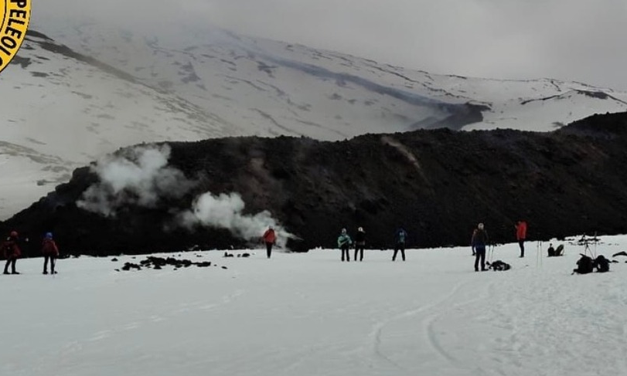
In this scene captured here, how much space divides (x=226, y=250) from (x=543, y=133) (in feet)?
136

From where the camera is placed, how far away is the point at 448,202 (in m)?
47.2

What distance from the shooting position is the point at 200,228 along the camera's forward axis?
37757 mm

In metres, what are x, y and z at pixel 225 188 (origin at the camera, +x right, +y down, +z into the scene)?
(-5.95, 0.00, 41.11)

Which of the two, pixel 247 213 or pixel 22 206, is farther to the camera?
pixel 22 206

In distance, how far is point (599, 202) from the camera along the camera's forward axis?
5264cm

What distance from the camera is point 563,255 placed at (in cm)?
2779

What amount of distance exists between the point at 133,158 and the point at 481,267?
2677 centimetres

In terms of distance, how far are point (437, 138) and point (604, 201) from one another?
14731 millimetres

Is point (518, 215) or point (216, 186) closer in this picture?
point (216, 186)

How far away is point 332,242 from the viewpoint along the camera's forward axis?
39980mm

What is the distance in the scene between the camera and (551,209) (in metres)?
49.9

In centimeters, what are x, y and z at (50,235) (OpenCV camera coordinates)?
(-980, 176, 2239)

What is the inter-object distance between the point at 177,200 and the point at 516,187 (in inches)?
1128

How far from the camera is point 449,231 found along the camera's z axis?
144ft

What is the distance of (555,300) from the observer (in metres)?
14.3

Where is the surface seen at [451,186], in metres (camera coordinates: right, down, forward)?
(10.90, -0.12, 49.44)

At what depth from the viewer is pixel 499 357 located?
351 inches

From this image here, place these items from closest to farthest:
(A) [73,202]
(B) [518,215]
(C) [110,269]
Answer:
(C) [110,269] → (A) [73,202] → (B) [518,215]

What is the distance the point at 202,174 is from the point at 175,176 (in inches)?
73.9

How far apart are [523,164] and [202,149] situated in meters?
28.8

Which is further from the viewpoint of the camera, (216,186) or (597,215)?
(597,215)

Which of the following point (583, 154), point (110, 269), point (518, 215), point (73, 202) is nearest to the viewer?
point (110, 269)
